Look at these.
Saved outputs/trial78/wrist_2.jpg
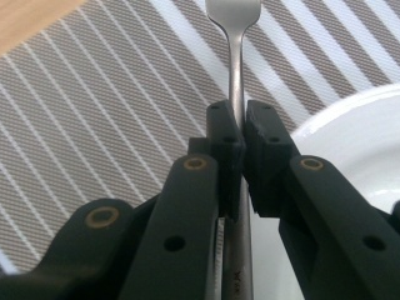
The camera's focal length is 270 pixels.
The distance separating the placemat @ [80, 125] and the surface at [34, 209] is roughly 2.0 inches.
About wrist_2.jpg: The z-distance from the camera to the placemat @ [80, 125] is 6.3 inches.
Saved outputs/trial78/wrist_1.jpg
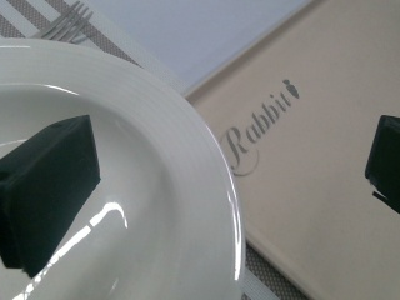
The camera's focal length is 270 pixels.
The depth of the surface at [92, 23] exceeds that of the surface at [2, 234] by 6.6 inches.
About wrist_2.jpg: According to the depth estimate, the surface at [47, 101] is 6.4 inches from the camera.
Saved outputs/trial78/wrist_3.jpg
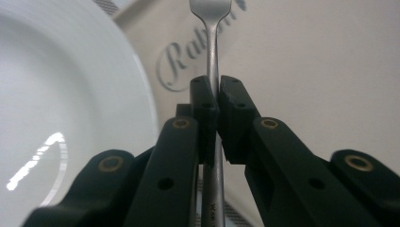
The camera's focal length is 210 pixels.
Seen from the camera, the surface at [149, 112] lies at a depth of 4.4 inches.
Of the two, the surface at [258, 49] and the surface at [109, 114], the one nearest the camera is the surface at [109, 114].
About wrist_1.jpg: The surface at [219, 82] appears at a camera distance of 8.4 inches.
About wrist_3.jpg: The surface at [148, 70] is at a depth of 5.8 inches.
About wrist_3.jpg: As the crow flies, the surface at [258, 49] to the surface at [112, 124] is 4.9 inches.
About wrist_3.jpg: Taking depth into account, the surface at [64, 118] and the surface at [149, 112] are 2.4 inches apart.
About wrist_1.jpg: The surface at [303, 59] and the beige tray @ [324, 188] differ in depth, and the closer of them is the beige tray @ [324, 188].
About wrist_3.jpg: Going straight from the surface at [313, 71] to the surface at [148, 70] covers 5.3 inches.
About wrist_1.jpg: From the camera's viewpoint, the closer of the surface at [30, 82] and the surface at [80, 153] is the surface at [80, 153].
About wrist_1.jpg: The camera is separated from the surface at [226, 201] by 5.3 inches.
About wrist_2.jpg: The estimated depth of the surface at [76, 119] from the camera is 6.4 inches.
